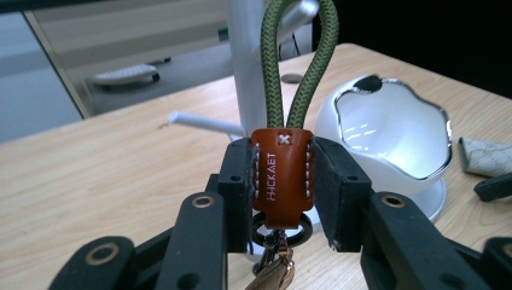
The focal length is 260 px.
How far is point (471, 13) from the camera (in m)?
0.720
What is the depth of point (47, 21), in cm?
121.8
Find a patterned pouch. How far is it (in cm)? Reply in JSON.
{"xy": [487, 156], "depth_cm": 30.6}
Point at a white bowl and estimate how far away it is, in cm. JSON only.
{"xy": [387, 132], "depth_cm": 30.9}
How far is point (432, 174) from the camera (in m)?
0.226
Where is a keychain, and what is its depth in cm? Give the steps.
Location: (280, 186)
Opposite edges: (251, 140), (311, 146)
Apparent size = √((311 - 251)² + (146 - 140)²) = 60 px
Actual size ≈ 2.4 cm
Distance from the camera = focal length · actual size / apparent size = 260 · 2.4 / 60 = 10.4 cm
